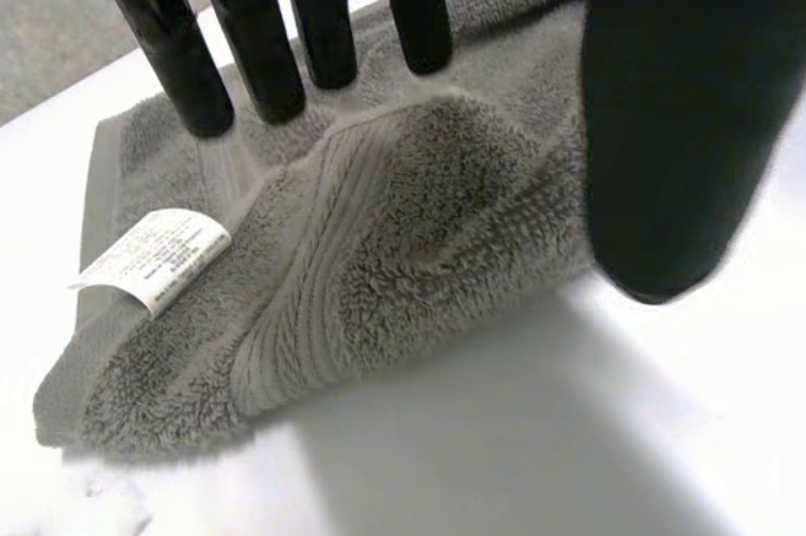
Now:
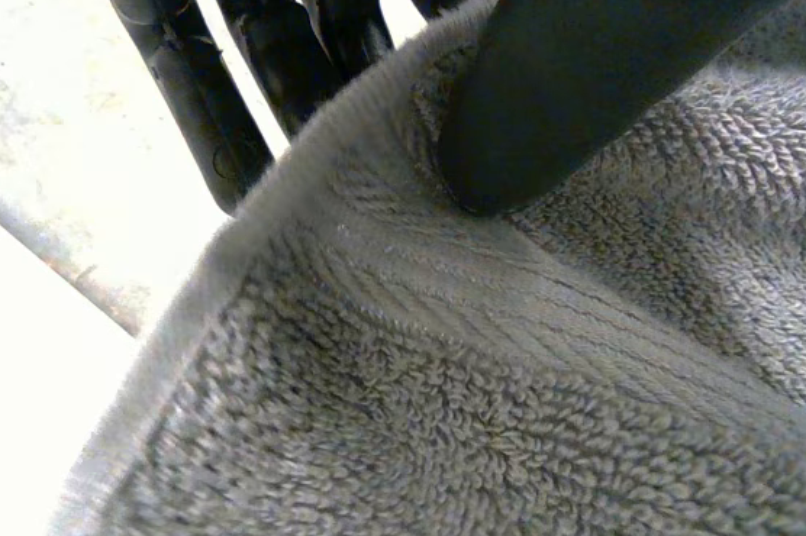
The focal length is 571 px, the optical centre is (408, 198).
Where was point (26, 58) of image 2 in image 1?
out of view
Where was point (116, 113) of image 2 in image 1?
out of view
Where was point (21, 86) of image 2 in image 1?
out of view
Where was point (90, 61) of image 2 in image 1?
out of view
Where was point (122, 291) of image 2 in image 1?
out of view
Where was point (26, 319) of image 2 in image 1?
out of view
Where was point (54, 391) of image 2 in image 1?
out of view
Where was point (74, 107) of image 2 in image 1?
out of view
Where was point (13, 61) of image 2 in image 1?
out of view
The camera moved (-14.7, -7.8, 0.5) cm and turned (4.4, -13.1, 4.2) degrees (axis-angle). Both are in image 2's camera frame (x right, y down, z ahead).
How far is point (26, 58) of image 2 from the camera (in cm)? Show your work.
Match in image 1: out of view, so can't triangulate
Estimated depth ~ 55.4 cm
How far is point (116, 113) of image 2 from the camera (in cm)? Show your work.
Match in image 1: out of view, so can't triangulate
Estimated depth ~ 59.3 cm
